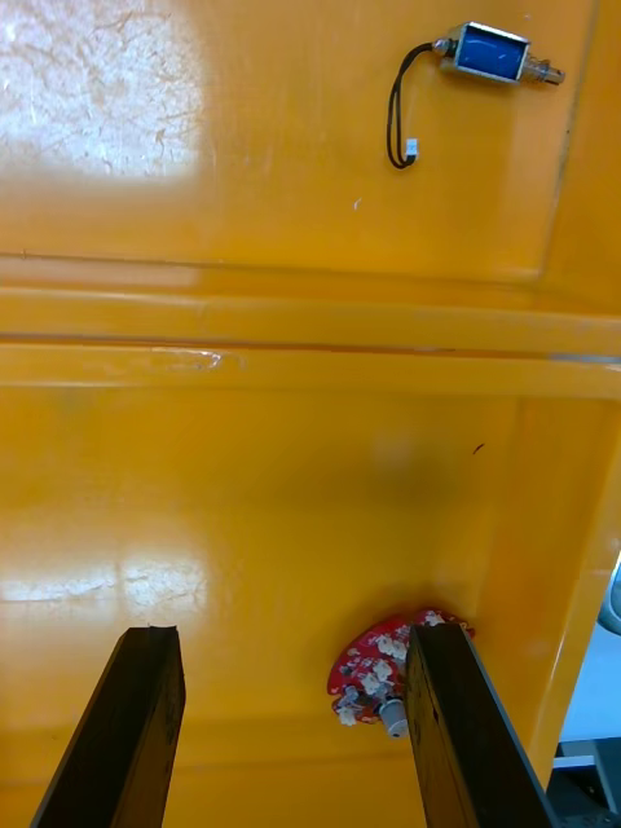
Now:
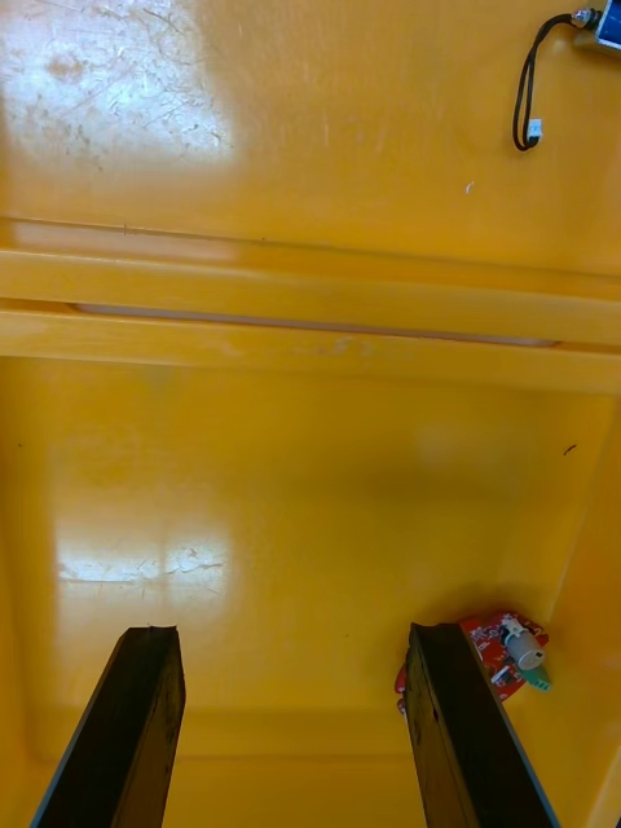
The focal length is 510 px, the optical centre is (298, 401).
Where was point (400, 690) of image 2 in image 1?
[333, 691]
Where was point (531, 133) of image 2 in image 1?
[408, 152]
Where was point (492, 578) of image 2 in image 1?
[416, 577]
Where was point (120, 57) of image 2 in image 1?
[6, 91]
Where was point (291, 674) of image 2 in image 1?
[227, 682]
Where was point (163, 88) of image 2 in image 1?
[51, 119]
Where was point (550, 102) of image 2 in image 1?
[425, 123]
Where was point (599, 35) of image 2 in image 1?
[458, 62]
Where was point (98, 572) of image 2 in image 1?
[24, 591]
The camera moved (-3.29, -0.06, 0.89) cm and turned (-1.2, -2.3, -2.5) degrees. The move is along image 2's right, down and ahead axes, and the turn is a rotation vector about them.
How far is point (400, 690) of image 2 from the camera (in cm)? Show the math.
In image 1: (333, 691)
Lens distortion: small
Corrected for the turn = (333, 691) rotated by (1.2, 2.3, 2.5) degrees = (341, 680)
Shift in x = 341 - 400 = -59 px
Pixels from centre = 341 - 298 = 43 px
Depth = (focal length * move right - pixels from centre * move ahead) / shift = (510 * (-3.29) - 43 * 0.89) / (-59) = (-1677.9 - 38.27) / (-59) = -1716.17 / (-59) = 29.1 cm
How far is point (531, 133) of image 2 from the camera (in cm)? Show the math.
In image 1: (408, 152)
Lens distortion: small
Corrected for the turn = (408, 152) rotated by (1.2, 2.3, 2.5) degrees = (442, 142)
Shift in x = 442 - 531 = -89 px
Pixels from centre = 442 - 298 = 144 px
Depth = (focal length * move right - pixels from centre * move ahead) / shift = (510 * (-3.29) - 144 * 0.89) / (-89) = (-1677.9 - 128.16) / (-89) = -1806.06 / (-89) = 20.3 cm
